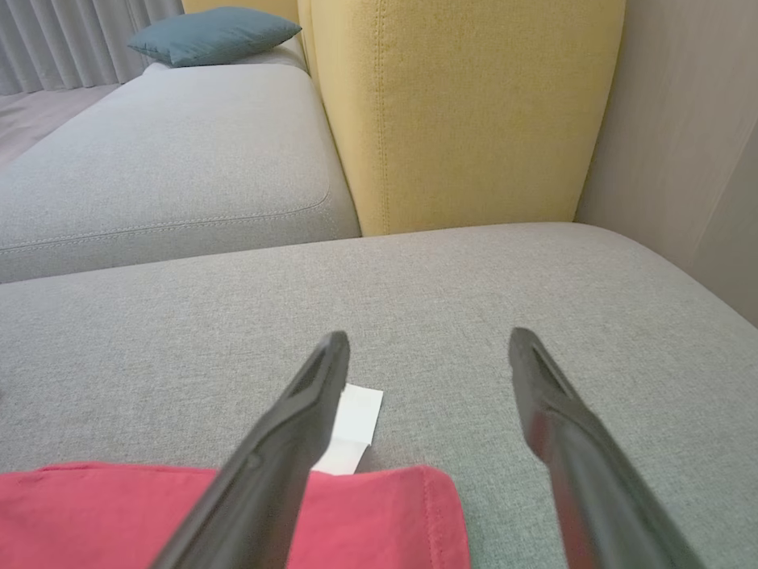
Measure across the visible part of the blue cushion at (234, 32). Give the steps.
True size ≈ 53.5 cm
Edges: (139, 52), (290, 21)
Size in pixels = √((290 − 139)² + (52 − 21)²) = 154 px
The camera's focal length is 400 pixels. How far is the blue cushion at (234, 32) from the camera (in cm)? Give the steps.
Depth = focal length × true size / size in pixels = 400 × 53.5 / 154 = 139.0 cm
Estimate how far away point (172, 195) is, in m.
0.508
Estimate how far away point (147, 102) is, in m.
0.847
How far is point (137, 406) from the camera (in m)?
0.217
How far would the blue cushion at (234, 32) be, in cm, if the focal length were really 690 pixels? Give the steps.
Depth = focal length × true size / size in pixels = 690 × 53.5 / 154 = 239.7 cm
